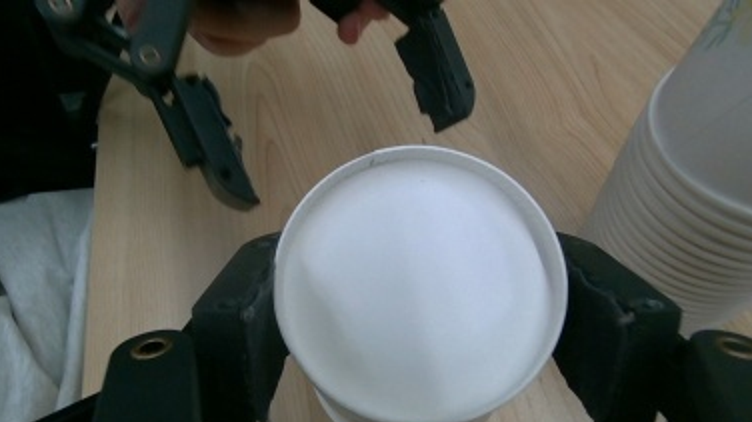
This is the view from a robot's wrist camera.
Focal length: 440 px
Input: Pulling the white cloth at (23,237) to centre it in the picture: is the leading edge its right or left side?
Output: right
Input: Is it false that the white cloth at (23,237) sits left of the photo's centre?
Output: no
